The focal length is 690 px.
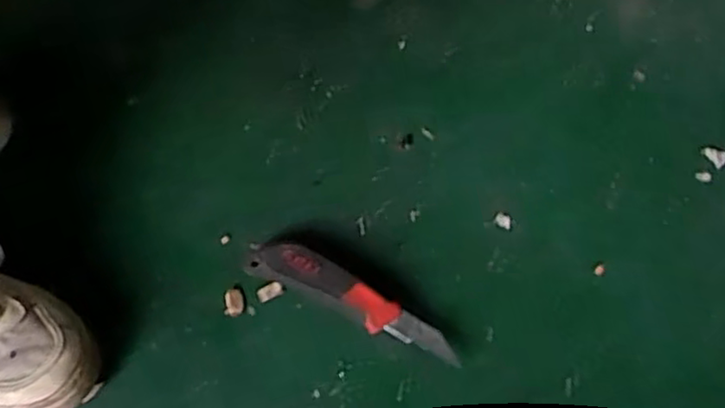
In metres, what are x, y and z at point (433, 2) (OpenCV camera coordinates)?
(0.068, -0.193, 0.660)

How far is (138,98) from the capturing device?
62.2 cm

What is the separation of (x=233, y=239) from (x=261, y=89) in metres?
0.140

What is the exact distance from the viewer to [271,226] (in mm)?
606

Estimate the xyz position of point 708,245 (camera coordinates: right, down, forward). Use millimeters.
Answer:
(301, 36, 599)

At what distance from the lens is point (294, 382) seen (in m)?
0.567

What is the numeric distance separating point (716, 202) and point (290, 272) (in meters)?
0.383

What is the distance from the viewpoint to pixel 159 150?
2.015 ft

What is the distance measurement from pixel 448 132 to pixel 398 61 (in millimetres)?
83

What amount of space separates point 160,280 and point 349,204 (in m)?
0.175

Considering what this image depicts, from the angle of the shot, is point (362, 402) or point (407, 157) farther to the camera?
point (407, 157)

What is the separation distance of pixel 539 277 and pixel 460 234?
0.076 m

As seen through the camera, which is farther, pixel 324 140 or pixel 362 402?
pixel 324 140

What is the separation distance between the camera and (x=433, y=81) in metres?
0.640

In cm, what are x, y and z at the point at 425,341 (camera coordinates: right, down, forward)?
(5.2, 11.3, 56.7)

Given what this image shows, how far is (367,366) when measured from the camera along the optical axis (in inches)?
22.54

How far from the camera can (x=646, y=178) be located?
616mm

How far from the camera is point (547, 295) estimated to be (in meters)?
0.592

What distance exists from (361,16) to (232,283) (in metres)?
0.278

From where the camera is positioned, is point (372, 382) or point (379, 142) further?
point (379, 142)

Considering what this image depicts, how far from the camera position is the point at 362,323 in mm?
577
